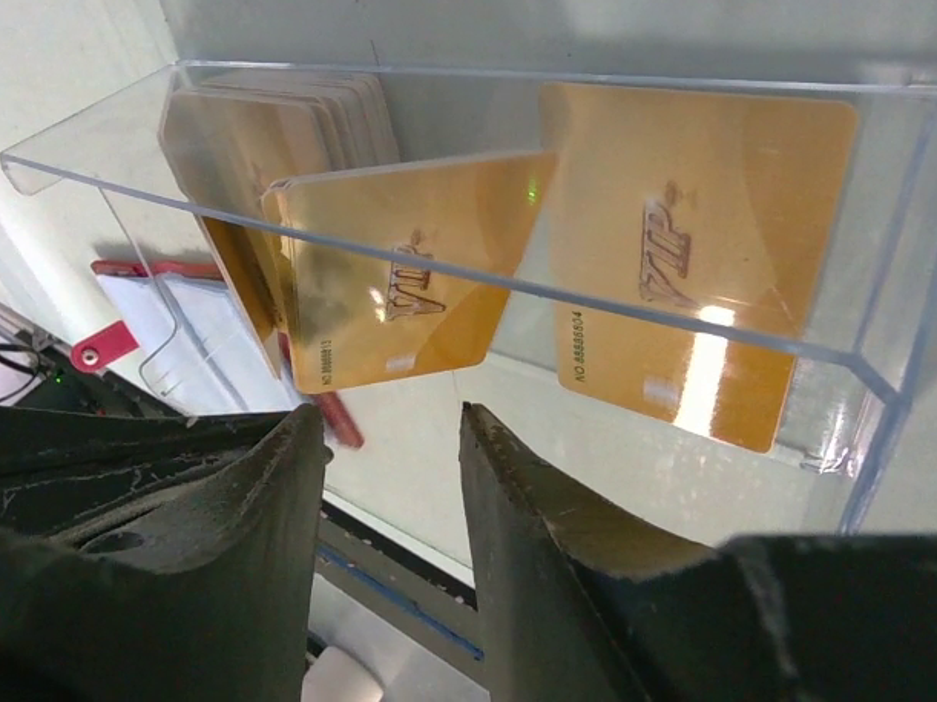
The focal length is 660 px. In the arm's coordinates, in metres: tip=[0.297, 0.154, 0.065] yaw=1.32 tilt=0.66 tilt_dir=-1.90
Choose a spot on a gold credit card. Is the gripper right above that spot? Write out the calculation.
Gold credit card: at (692, 192)
Going straight down, the gripper lands at: (478, 321)
Error right in the image ≈ 0.035 m
Error up in the image ≈ 0.049 m
Image right, in the arm's axes = (cos(yaw), sin(yaw)) = (cos(1.32), sin(1.32)) = (0.248, 0.969)
Image up, in the arm's axes = (-sin(yaw), cos(yaw)) = (-0.969, 0.248)
Move = error right × image right + error up × image up = 0.035 × (0.248, 0.969) + 0.049 × (-0.969, 0.248) = (-0.039, 0.046) m
Target = tip + move = (0.297, 0.154) + (-0.039, 0.046) = (0.258, 0.200) m
Length of the move = √((-0.039)² + 0.046²) = 0.060 m
Lined up (within 0.02 m)? 0.060 ≥ 0.02, so no
